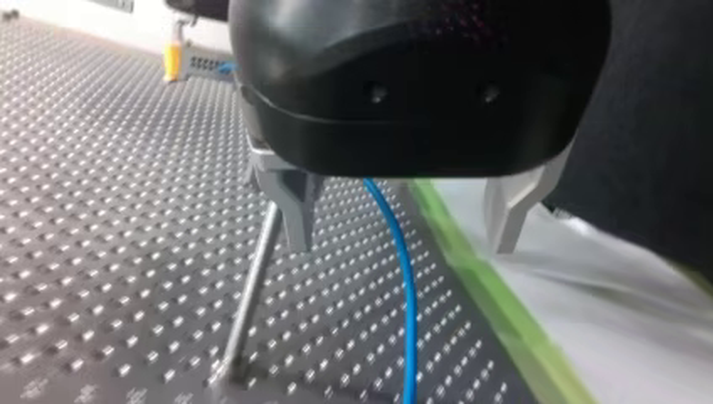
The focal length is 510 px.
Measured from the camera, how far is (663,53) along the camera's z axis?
2.401 ft

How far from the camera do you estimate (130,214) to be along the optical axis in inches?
13.96

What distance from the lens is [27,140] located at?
0.40m

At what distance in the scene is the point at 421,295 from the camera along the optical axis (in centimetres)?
39.3

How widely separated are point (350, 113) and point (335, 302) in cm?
27.4

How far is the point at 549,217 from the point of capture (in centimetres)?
79.2

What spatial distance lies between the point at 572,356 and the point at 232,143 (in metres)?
0.38

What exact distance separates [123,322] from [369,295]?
0.16 m

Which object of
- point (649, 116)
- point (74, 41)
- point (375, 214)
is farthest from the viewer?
point (649, 116)

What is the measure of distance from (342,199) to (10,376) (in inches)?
13.09

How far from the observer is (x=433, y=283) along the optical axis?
417mm

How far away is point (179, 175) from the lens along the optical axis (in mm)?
433

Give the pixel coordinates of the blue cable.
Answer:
(409, 335)

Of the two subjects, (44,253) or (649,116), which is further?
(649,116)

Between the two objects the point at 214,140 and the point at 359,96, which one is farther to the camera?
the point at 214,140

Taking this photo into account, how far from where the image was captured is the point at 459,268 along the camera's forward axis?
45.8cm

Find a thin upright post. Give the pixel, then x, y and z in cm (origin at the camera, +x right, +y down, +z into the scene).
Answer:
(251, 295), at (-5.2, 3.6, 23.9)

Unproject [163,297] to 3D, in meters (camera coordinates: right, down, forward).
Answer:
(-0.112, 0.045, 0.291)

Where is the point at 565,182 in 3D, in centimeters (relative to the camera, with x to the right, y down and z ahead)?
(33.4, -5.8, 84.0)
